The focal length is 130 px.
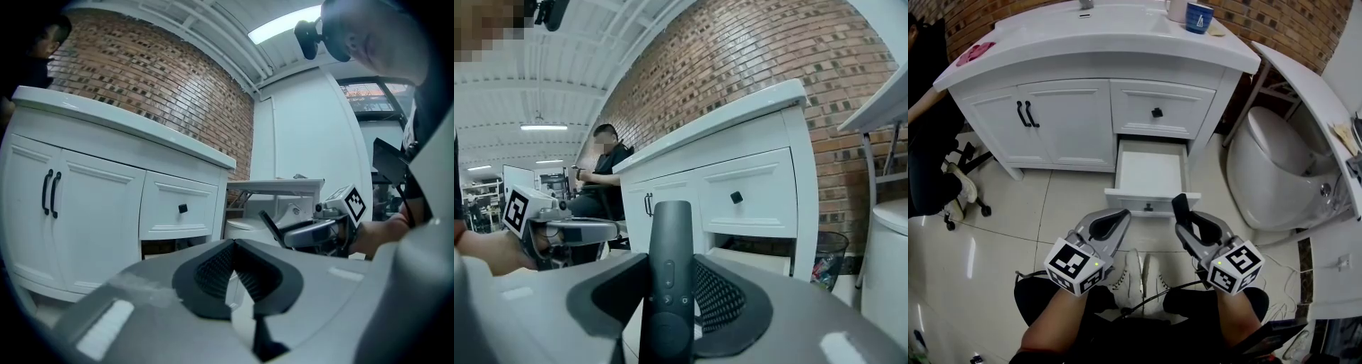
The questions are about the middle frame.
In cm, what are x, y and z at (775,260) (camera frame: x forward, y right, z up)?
(32.5, 28.3, -22.9)

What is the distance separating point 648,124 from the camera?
137.7 cm

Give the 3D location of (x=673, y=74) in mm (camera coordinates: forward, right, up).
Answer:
(1071, -53, 994)

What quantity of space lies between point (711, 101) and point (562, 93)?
3.278 m

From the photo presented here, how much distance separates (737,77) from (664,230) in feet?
3.344

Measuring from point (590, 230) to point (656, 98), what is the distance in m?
1.440

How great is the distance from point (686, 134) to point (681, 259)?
15.71 inches

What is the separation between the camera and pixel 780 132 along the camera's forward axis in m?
0.281

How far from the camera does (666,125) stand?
1194mm

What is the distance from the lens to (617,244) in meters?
1.178

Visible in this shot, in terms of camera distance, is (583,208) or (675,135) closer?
(675,135)

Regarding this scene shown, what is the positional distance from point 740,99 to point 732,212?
0.310m

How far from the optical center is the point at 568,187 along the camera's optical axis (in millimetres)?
3479

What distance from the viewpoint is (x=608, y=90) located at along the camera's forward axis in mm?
2229

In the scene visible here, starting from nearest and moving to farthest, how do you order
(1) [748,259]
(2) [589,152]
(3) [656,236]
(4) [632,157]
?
(3) [656,236], (1) [748,259], (4) [632,157], (2) [589,152]

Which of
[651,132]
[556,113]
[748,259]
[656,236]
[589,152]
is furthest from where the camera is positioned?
[589,152]

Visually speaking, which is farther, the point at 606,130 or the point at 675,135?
the point at 606,130

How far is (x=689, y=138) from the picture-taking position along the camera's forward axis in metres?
0.433

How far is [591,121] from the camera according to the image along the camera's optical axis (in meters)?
3.056

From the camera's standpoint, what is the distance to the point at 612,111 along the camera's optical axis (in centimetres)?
204.7

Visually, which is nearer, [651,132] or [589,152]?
[651,132]

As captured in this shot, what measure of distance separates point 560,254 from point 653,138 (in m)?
1.304

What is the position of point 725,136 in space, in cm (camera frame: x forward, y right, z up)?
(38.2, 13.1, 13.1)
